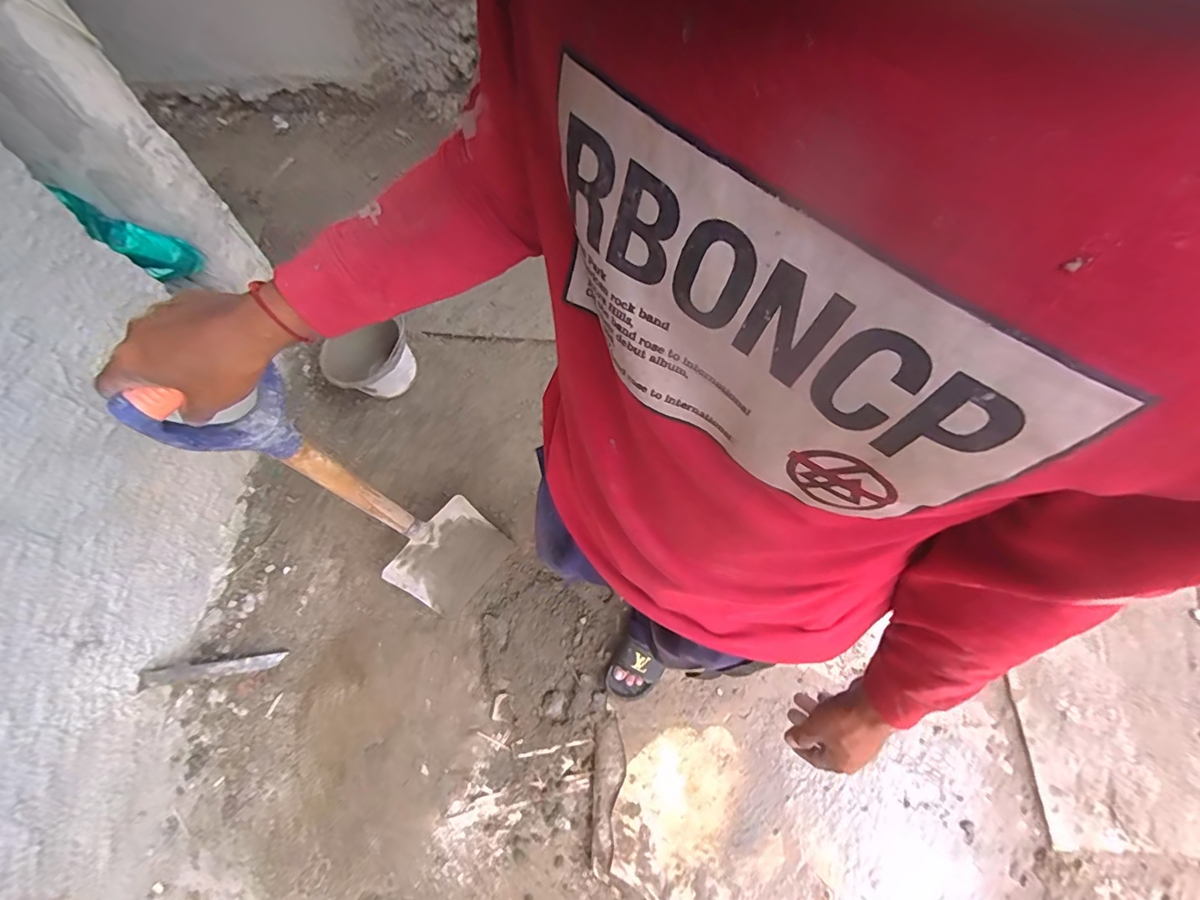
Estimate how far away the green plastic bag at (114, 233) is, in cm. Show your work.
Endpoints: (46, 188), (204, 267)
True size: about 34.8 cm
Apparent size = sqrt((204 - 46)^2 + (267 - 188)^2) = 177 px
Focal length: about 510 px
Distance from the camera = focal length * true size / apparent size = 510 * 34.8 / 177 = 100.3 cm
